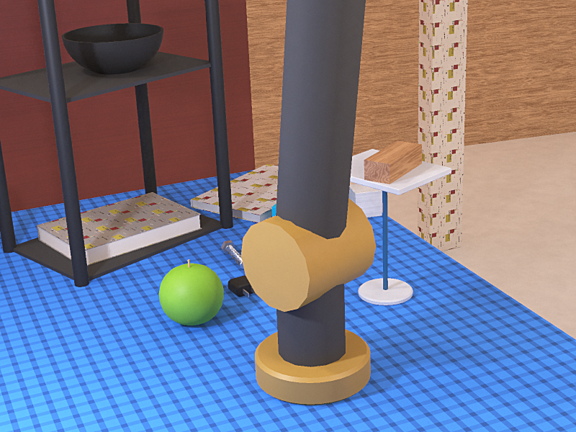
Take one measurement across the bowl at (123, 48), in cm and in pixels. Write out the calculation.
True size ≈ 13.3 cm
Opposite edges: (65, 48), (158, 48)
Size in the image = 158 - 65 = 93 px
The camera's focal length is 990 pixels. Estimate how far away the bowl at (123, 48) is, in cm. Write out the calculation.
Depth = focal length * true size / size in the image = 990 * 13.3 / 93 = 141.6 cm
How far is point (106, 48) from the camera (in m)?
1.406
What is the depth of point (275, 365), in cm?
111.5
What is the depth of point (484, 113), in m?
4.981
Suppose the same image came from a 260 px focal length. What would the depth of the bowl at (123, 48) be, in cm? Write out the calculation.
Depth = focal length * true size / size in the image = 260 * 13.3 / 93 = 37.2 cm
